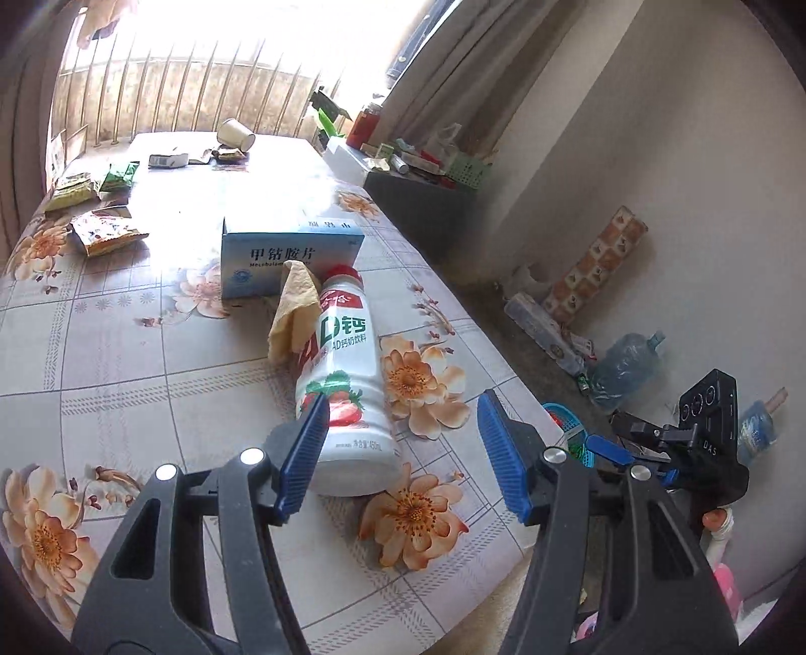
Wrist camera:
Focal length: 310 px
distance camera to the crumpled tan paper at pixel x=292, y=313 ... 189 mm
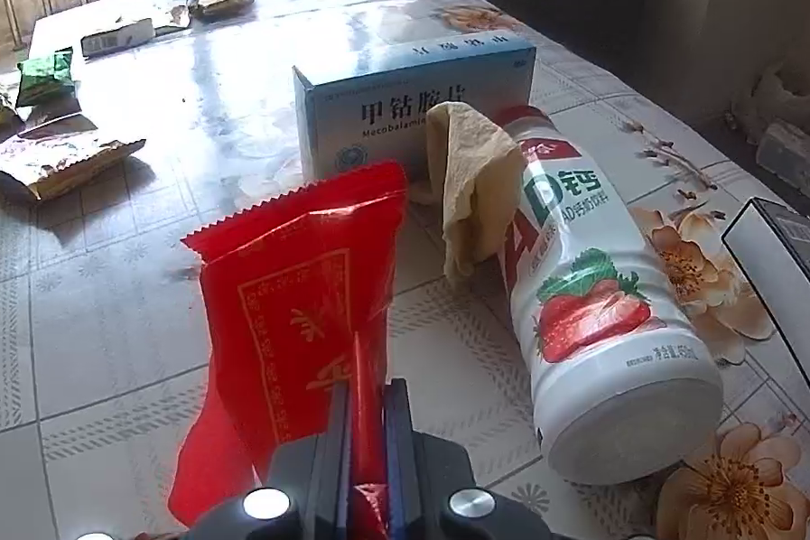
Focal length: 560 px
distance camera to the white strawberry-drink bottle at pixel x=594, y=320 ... 163 mm
